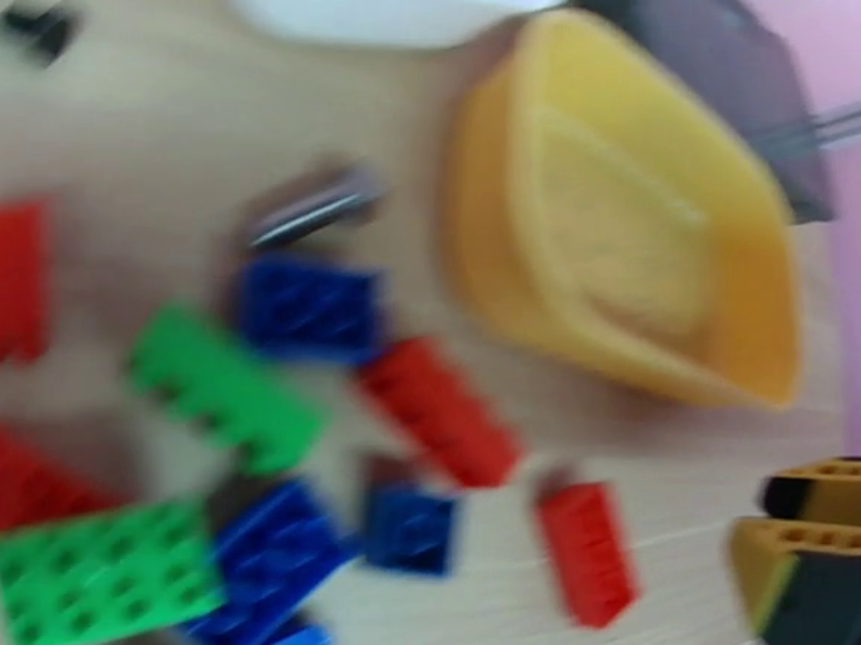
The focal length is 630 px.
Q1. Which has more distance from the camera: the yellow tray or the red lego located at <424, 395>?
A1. the yellow tray

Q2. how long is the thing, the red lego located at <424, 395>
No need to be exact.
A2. ~65 millimeters

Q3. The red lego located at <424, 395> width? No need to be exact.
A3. ~28 millimeters

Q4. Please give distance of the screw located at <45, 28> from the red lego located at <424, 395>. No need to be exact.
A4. ~199 millimeters

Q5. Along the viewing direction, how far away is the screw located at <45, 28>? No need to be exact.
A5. ~138 millimeters

